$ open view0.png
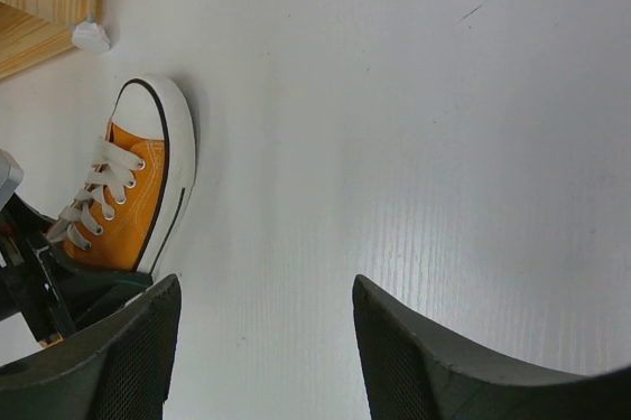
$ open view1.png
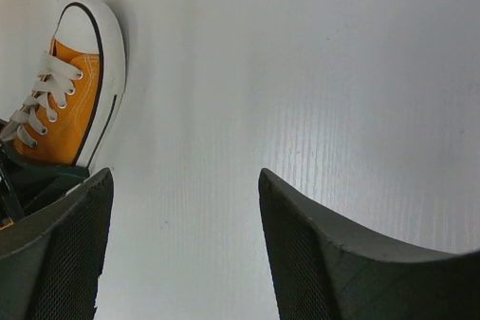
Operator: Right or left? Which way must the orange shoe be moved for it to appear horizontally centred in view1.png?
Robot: right
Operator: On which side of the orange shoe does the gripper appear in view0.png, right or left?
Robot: right
